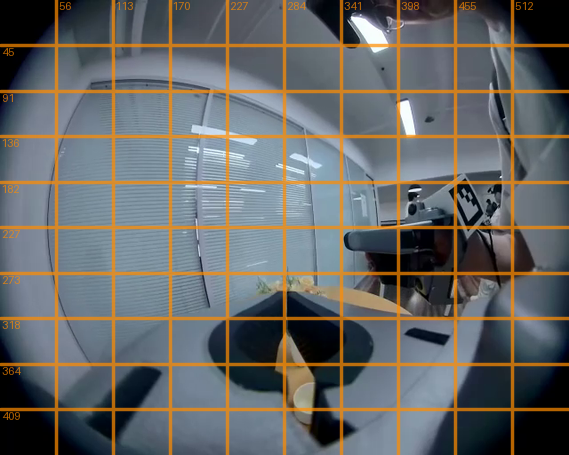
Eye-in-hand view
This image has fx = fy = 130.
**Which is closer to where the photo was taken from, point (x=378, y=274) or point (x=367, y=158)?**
The closer one is point (x=378, y=274).

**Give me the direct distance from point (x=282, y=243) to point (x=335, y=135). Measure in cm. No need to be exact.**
Just about 206 centimetres.

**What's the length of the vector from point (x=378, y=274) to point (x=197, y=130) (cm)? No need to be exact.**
It comes to 119 centimetres.

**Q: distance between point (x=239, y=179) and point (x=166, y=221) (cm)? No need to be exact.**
Straight line: 56 centimetres.

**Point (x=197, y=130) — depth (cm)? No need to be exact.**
The camera is 72 centimetres from point (x=197, y=130).

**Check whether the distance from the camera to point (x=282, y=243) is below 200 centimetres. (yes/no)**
Yes

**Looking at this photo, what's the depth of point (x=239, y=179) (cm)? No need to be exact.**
Around 93 centimetres.

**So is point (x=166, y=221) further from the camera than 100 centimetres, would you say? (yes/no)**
No

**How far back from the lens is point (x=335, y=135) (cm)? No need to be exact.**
Close to 193 centimetres.

